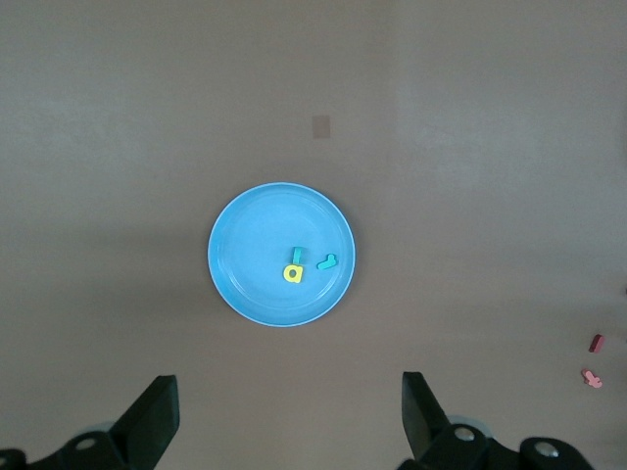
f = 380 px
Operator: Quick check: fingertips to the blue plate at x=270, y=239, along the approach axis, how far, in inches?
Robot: About 14.4 in, forward only.
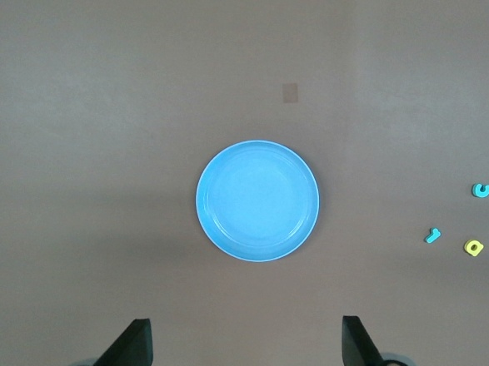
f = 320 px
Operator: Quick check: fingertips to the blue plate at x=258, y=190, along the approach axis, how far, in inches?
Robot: About 14.8 in, forward only.
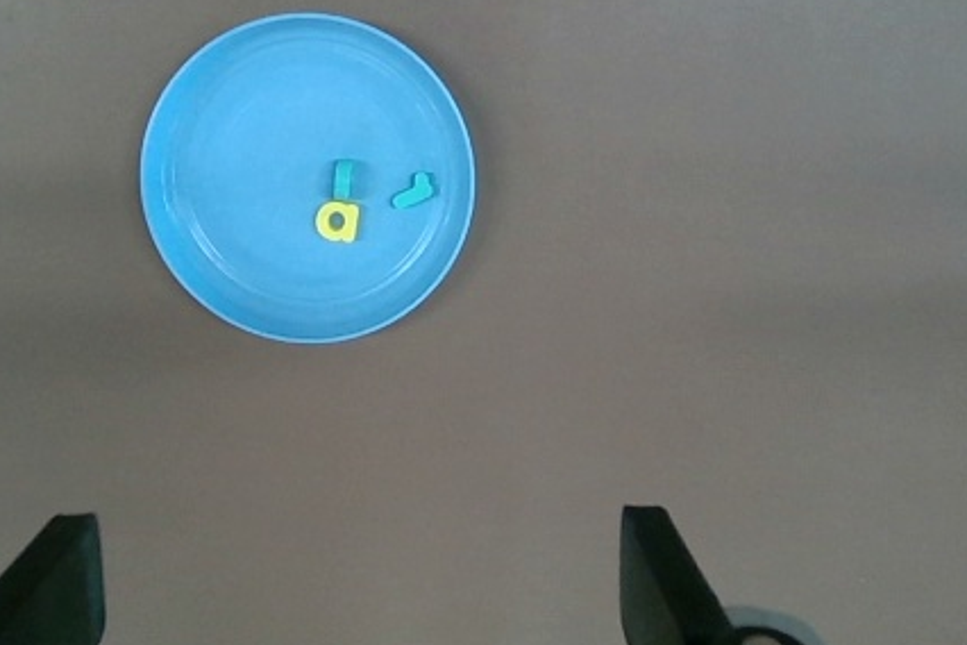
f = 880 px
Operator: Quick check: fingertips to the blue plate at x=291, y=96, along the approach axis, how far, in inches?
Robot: About 14.7 in, forward only.
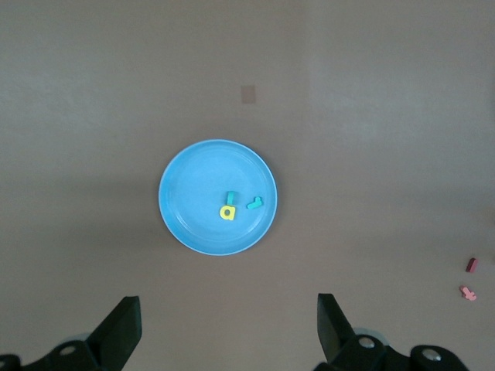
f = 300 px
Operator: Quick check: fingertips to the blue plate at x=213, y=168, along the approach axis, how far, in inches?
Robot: About 13.9 in, forward only.
